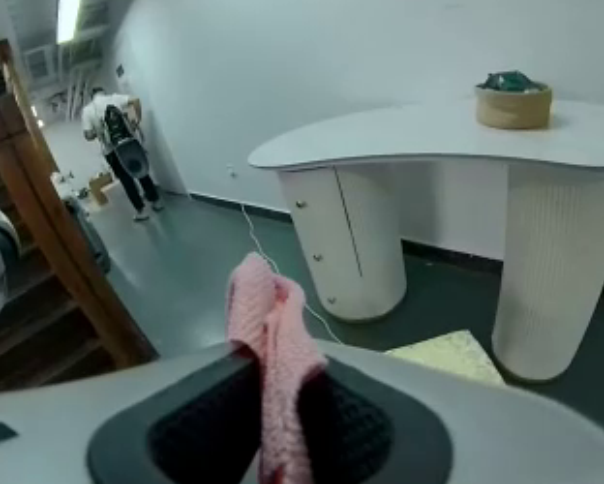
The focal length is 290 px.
the depth at the spot at x=496, y=341 (centimeters)? Tell me briefly. Approximately 88.0 centimeters.
Am I right that the cloth at x=277, y=374 is closer to the camera than the spot at x=148, y=231, or not? Write 1 for yes and 0 for no. 1
